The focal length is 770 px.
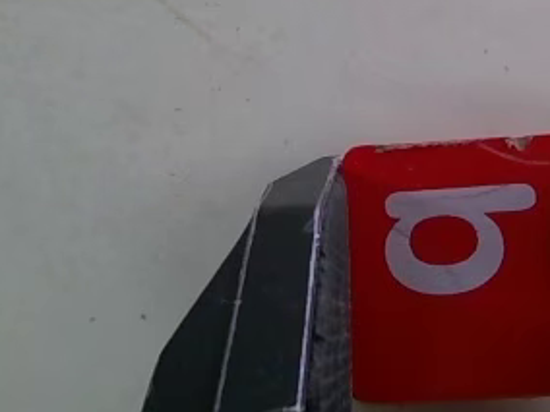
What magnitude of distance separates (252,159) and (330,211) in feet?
0.089

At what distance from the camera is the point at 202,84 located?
114mm

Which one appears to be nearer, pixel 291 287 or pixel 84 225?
pixel 291 287

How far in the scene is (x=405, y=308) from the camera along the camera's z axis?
3.71 inches

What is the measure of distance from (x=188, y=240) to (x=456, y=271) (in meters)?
0.038

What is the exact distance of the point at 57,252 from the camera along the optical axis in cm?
11.2

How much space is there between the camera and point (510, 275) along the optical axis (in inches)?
3.59

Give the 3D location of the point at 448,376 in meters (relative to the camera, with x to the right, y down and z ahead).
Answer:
(0.021, 0.021, 0.093)

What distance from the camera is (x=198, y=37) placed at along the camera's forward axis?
0.115 meters

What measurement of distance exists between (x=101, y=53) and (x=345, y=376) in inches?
2.46

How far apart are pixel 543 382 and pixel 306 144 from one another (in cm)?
4.6

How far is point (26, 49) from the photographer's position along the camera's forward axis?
117 mm

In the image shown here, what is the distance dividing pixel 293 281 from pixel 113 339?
0.142 ft

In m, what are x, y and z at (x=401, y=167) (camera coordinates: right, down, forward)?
(0.016, -0.005, 0.096)

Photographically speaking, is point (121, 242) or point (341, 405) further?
point (121, 242)

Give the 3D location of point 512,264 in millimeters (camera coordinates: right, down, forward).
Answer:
(29, 7, 91)

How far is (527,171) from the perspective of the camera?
91 millimetres

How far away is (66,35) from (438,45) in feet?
0.182

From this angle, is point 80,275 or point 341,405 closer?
point 341,405

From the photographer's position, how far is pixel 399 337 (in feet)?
0.310

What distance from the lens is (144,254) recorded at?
11.0 centimetres
